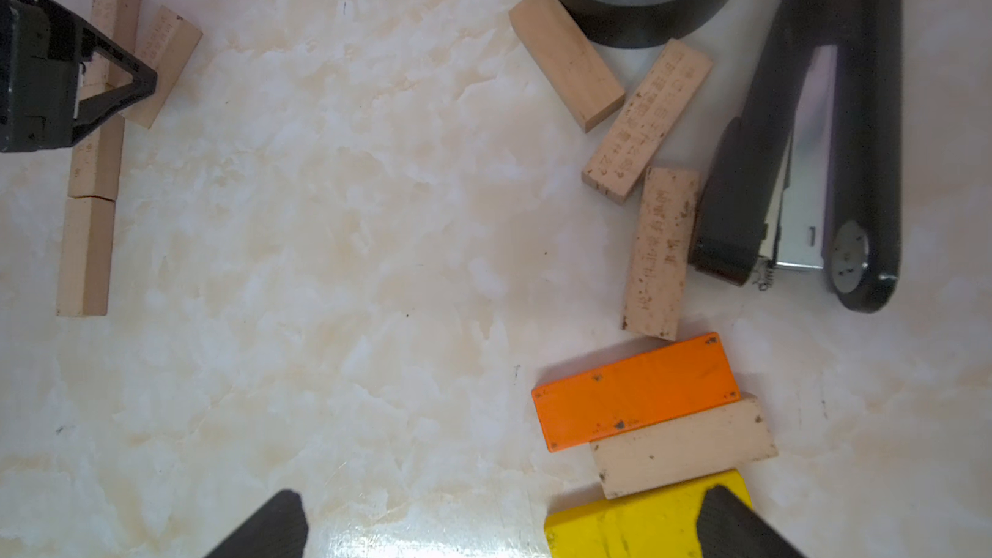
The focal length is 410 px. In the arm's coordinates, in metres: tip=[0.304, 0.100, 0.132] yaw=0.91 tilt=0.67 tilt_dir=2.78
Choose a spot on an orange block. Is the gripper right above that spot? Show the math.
Orange block: at (676, 380)
Spot straight below the gripper: (547, 430)
Gap right in the picture ≈ 0.059 m
Gap up in the picture ≈ 0.023 m
Picture right, in the arm's axes = (cos(yaw), sin(yaw)) = (cos(0.91), sin(0.91)) = (0.614, 0.790)
Picture up, in the arm's axes = (-sin(yaw), cos(yaw)) = (-0.790, 0.614)
Move = gap right · picture right + gap up · picture up = 0.059 · (0.614, 0.790) + 0.023 · (-0.790, 0.614) = (0.018, 0.061) m
New position = tip + move = (0.304, 0.100) + (0.018, 0.061) = (0.322, 0.161) m
Distance to move = √(0.018² + 0.061²) = 0.064 m
Lined up (within 0.02 m)? 0.064 ≥ 0.02, so no
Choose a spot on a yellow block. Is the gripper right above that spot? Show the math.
Yellow block: at (615, 541)
Spot straight below the gripper: (547, 430)
Gap right in the picture ≈ 0.030 m
Gap up in the picture ≈ -0.043 m
Picture right, in the arm's axes = (cos(yaw), sin(yaw)) = (cos(0.91), sin(0.91)) = (0.614, 0.790)
Picture up, in the arm's axes = (-sin(yaw), cos(yaw)) = (-0.790, 0.614)
Move = gap right · picture right + gap up · picture up = 0.030 · (0.614, 0.790) + (-0.043) · (-0.790, 0.614) = (0.052, -0.003) m
New position = tip + move = (0.304, 0.100) + (0.052, -0.003) = (0.356, 0.097) m
Distance to move = √(0.052² + (-0.003)²) = 0.052 m
Lined up (within 0.02 m)? 0.052 ≥ 0.02, so no
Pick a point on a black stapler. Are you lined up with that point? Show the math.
Black stapler: at (799, 204)
Spot straight below the gripper: (547, 430)
Gap right in the picture ≈ 0.110 m
Gap up in the picture ≈ 0.093 m
Picture right, in the arm's axes = (cos(yaw), sin(yaw)) = (cos(0.91), sin(0.91)) = (0.614, 0.790)
Picture up, in the arm's axes = (-sin(yaw), cos(yaw)) = (-0.790, 0.614)
Move = gap right · picture right + gap up · picture up = 0.110 · (0.614, 0.790) + 0.093 · (-0.790, 0.614) = (-0.006, 0.144) m
New position = tip + move = (0.304, 0.100) + (-0.006, 0.144) = (0.298, 0.244) m
Distance to move = √((-0.006)² + 0.144²) = 0.144 m
Lined up (within 0.02 m)? 0.144 ≥ 0.02, so no
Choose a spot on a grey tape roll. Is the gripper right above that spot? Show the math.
Grey tape roll: at (627, 10)
Spot straight below the gripper: (547, 430)
Gap right in the picture ≈ 0.044 m
Gap up in the picture ≈ 0.185 m
Picture right, in the arm's axes = (cos(yaw), sin(yaw)) = (cos(0.91), sin(0.91)) = (0.614, 0.790)
Picture up, in the arm's axes = (-sin(yaw), cos(yaw)) = (-0.790, 0.614)
Move = gap right · picture right + gap up · picture up = 0.044 · (0.614, 0.790) + 0.185 · (-0.790, 0.614) = (-0.119, 0.148) m
New position = tip + move = (0.304, 0.100) + (-0.119, 0.148) = (0.185, 0.248) m
Distance to move = √((-0.119)² + 0.148²) = 0.190 m
Lined up (within 0.02 m)? 0.190 ≥ 0.02, so no
